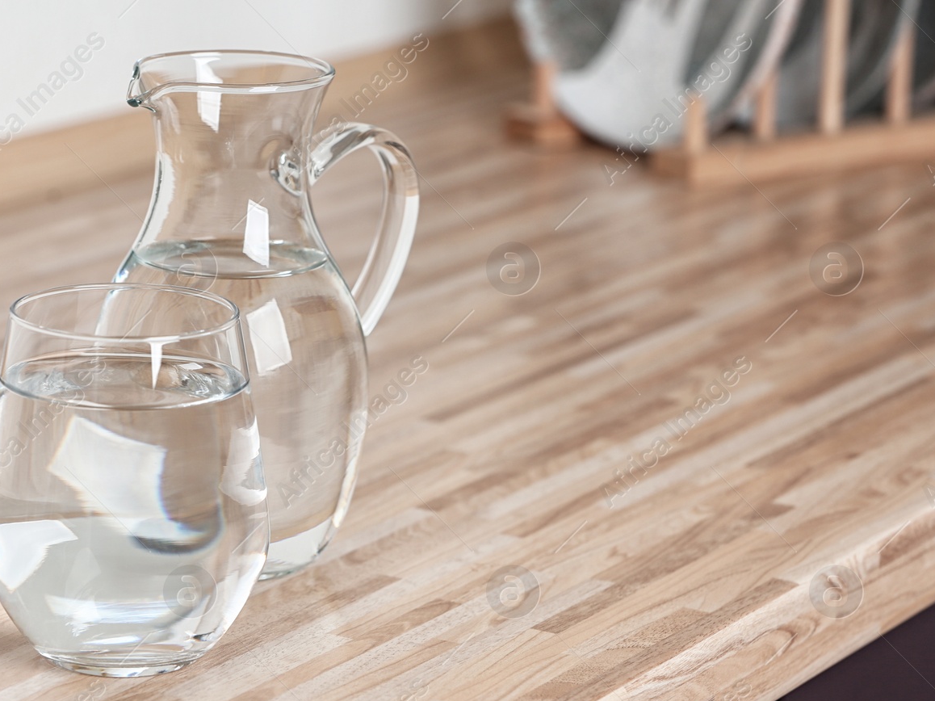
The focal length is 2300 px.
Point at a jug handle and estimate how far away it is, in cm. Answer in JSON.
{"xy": [391, 216], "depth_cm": 87.4}
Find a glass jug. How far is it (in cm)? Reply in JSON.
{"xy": [274, 260], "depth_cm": 82.1}
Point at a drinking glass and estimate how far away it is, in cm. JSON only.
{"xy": [123, 478], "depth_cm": 73.2}
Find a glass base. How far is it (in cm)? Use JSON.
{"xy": [113, 665], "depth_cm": 78.0}
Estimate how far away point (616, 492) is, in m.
0.963
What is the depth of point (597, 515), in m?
0.938
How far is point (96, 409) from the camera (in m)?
0.733
